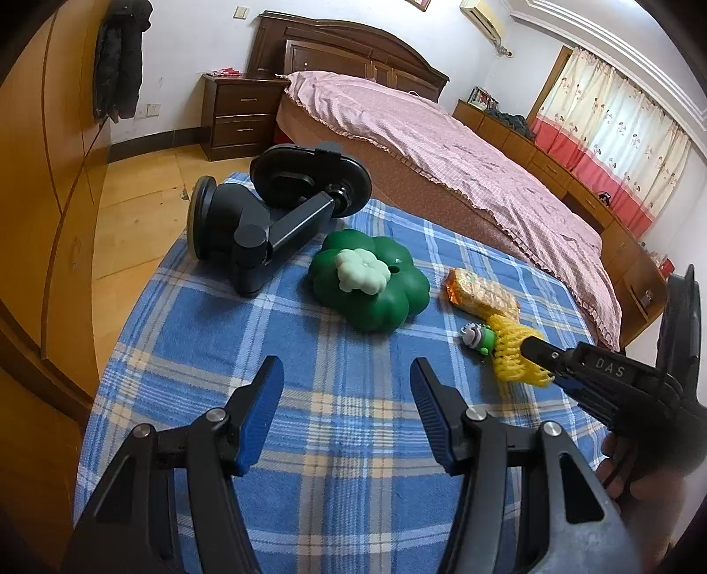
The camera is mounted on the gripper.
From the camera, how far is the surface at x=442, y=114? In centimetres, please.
193.0 cm.
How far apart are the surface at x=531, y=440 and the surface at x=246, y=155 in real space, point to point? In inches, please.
They're about 70.2 in apart.
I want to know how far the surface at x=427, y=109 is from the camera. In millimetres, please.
About 1787 mm.
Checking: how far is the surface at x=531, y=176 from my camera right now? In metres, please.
I'd say 1.672 m.
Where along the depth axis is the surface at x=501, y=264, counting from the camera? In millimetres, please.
Approximately 332 mm.
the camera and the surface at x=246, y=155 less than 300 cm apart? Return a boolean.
true
